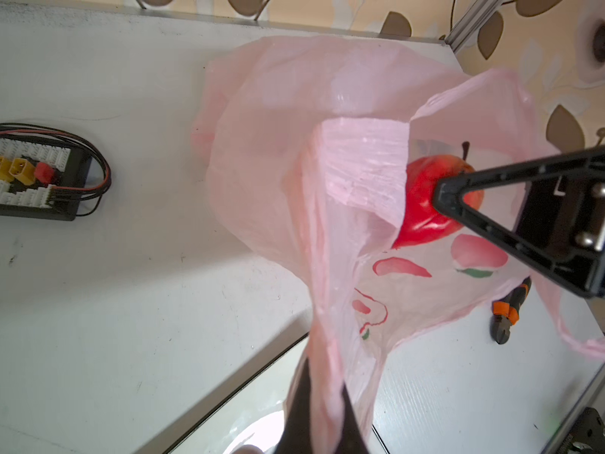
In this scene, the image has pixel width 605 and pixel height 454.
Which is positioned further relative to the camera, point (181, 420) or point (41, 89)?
point (41, 89)

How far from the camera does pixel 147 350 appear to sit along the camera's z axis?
0.793 ft

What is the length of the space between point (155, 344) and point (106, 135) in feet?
0.690

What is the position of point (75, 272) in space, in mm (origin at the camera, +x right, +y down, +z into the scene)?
(-202, 38, 244)

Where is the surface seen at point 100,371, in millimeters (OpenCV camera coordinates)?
(-169, 114, 228)

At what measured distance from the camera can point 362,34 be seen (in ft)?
1.670

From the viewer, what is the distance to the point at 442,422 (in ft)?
0.983

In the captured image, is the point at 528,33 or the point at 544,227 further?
the point at 528,33

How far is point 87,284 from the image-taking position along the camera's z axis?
244mm

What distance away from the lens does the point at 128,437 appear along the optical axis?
22.0 centimetres

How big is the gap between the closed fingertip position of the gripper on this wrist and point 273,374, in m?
0.184

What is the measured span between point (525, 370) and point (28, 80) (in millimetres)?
719

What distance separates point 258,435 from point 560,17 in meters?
0.814

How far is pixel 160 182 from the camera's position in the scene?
29.0cm

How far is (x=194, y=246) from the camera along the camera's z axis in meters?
0.280

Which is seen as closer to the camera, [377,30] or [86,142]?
[86,142]

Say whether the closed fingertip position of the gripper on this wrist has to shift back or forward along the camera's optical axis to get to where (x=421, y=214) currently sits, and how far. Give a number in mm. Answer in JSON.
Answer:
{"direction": "forward", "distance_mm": 55}

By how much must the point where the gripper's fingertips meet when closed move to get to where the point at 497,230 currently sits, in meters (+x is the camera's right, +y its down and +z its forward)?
(0.093, -0.049, 0.028)

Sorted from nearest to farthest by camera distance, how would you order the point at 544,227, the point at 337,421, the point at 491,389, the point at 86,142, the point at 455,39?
1. the point at 337,421
2. the point at 544,227
3. the point at 86,142
4. the point at 491,389
5. the point at 455,39

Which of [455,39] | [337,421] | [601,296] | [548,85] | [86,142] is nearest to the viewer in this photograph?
[337,421]

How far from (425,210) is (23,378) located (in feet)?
1.052

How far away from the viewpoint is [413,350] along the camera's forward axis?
12.52 inches

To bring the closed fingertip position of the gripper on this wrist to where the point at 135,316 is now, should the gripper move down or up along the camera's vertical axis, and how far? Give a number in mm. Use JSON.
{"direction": "down", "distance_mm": 27}

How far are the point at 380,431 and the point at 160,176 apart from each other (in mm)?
360

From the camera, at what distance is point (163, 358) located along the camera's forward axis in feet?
0.796

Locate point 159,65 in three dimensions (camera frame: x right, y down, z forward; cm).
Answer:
(-17.9, -19.1, 33.5)

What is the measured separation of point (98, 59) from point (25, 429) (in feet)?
1.116
